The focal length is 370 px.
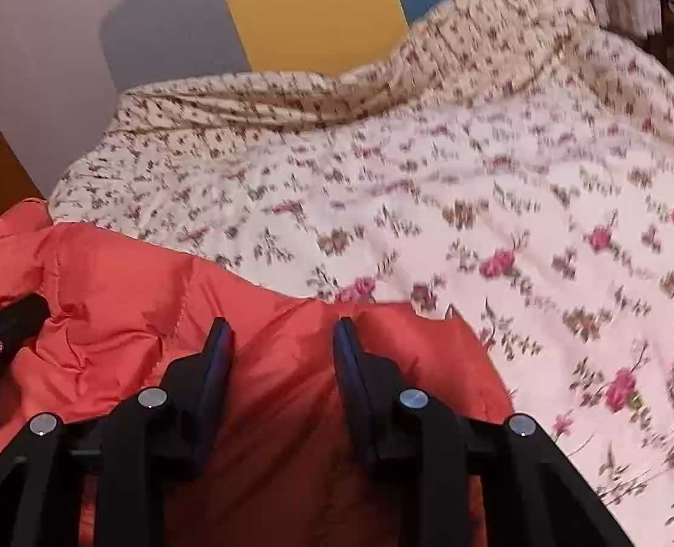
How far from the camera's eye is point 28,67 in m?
0.904

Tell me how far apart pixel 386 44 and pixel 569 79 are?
1.358 ft

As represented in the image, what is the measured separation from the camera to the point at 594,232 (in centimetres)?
22.4

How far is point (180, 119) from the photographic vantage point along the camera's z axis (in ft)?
2.526

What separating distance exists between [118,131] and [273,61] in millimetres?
436

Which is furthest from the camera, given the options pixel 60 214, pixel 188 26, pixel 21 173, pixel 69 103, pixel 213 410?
pixel 21 173

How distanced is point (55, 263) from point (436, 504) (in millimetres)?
163

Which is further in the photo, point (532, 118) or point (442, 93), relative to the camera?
point (442, 93)

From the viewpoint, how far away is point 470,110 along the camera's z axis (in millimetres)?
496

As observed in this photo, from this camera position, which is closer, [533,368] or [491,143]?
[533,368]

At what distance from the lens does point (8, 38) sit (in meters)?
0.787

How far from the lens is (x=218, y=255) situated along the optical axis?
0.303 metres

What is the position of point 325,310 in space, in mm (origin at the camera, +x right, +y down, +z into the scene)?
(-4, 13, 129)

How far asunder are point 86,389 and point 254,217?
238 mm

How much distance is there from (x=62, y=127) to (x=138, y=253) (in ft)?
5.059

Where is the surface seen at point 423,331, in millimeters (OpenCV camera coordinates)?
(29, 20, 121)

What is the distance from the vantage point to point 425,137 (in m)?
0.470

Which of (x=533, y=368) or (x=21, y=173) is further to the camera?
(x=21, y=173)

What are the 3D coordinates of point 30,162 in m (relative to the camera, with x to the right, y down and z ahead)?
(-1.416, -0.497, 1.228)

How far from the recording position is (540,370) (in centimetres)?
17.7

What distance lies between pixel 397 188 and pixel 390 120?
29.0 cm

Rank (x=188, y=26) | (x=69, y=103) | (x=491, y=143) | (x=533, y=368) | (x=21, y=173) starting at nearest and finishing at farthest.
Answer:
(x=533, y=368), (x=491, y=143), (x=188, y=26), (x=69, y=103), (x=21, y=173)

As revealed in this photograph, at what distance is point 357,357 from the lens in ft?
0.317
